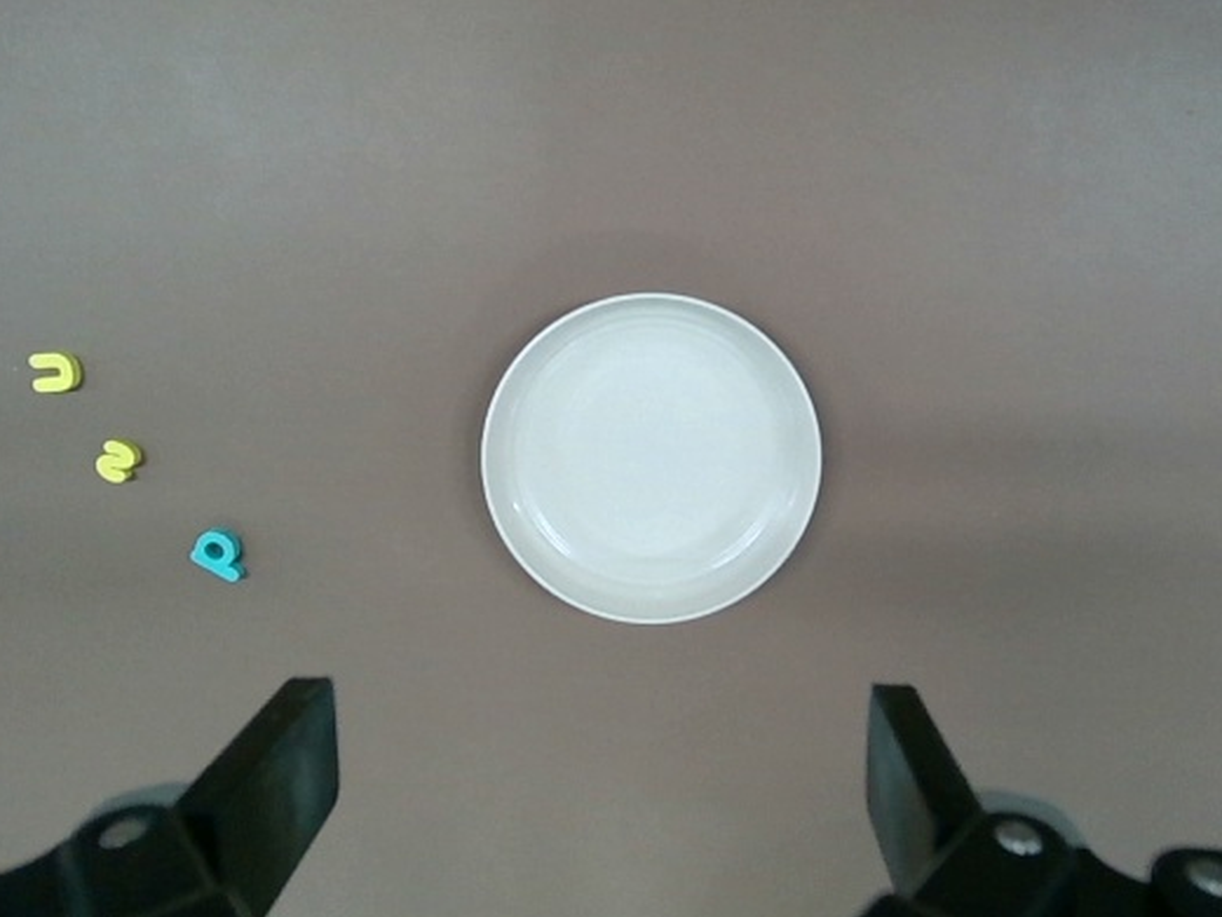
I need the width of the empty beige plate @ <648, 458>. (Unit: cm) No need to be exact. 20 centimetres
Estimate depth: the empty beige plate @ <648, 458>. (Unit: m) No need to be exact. 0.55 metres
